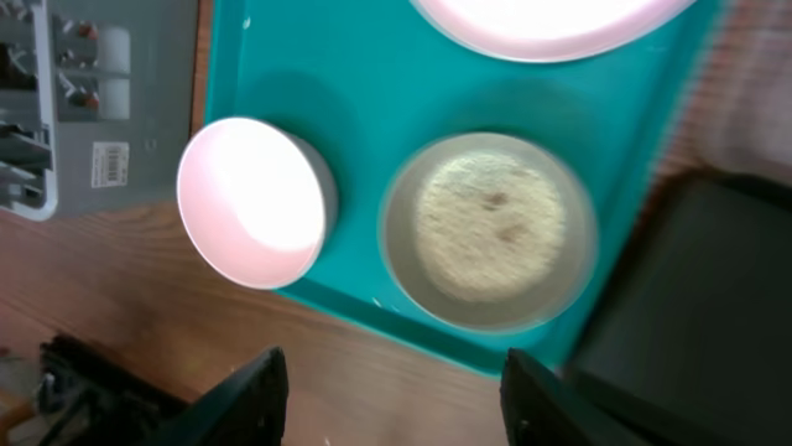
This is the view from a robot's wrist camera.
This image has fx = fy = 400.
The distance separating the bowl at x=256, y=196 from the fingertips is 9.4 inches.
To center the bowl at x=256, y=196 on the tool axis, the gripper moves 4.1 inches left and 1.5 inches down.
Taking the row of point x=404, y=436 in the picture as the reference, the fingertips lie above it.
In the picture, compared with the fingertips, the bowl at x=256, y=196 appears higher.
